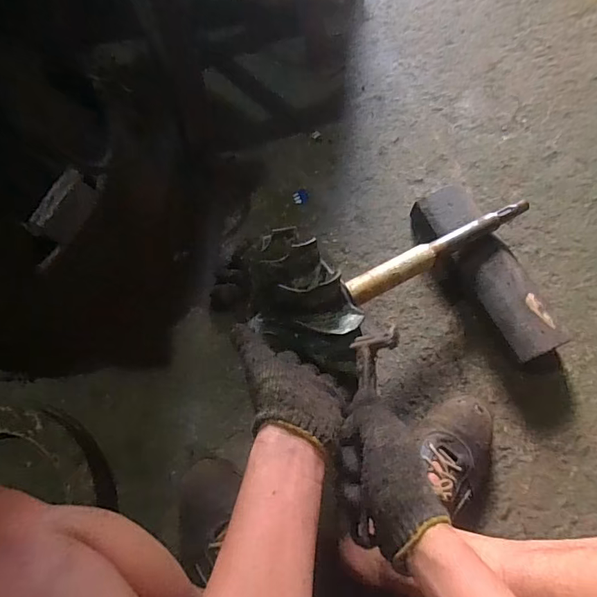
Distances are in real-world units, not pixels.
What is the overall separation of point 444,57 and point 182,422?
83.0 centimetres

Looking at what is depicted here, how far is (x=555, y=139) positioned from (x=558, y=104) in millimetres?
78

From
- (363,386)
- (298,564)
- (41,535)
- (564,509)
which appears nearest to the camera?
(41,535)

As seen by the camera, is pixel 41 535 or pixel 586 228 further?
pixel 586 228

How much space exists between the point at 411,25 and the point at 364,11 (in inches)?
4.00

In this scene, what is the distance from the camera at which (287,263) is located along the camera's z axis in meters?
0.556

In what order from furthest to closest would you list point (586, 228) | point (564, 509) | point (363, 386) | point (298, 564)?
1. point (586, 228)
2. point (564, 509)
3. point (363, 386)
4. point (298, 564)

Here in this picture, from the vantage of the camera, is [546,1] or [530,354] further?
[546,1]

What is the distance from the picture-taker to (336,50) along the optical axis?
33.40 inches

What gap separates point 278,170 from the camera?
815 mm

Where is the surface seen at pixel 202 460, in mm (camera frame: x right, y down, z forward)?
(-146, 245, 679)

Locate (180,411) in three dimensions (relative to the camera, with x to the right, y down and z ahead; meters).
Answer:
(-0.185, 0.177, 0.699)

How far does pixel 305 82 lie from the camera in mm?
881

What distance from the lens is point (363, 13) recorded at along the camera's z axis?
0.926 m

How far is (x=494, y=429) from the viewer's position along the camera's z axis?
2.192ft

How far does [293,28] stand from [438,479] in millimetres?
822

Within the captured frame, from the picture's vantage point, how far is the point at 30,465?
26.39 inches

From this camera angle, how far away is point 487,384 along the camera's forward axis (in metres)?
0.684

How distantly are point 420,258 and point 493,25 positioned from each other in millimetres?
601

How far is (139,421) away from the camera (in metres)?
0.689

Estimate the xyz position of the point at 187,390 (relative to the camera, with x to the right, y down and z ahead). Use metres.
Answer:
(-0.176, 0.145, 0.708)

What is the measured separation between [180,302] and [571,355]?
62.3cm
